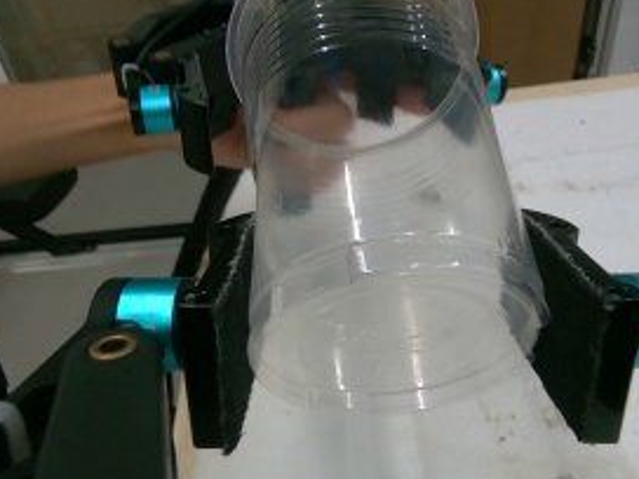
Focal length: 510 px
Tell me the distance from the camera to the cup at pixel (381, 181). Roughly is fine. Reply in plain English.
The cup at pixel (381, 181) sits about 0.08 m away.
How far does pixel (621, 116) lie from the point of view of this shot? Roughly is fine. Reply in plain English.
Approximately 0.50 m.
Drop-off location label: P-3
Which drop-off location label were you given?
The drop-off location label is P-3.
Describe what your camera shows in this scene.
A clear plastic cup sits between two black gripper jaws, above a pale surface. Behind it, a bare arm reaches in from the left near more black hardware with bright blue metallic parts.
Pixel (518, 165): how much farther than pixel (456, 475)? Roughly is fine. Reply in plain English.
Close to 0.22 m.
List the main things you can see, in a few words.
Plastic cup, black gripper jaws, blue metallic parts, arm, white surface
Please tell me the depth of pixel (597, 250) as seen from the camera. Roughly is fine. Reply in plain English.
Approximately 0.33 m.
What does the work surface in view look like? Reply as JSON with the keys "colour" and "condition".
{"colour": "white", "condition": "marked with some brownish spots"}
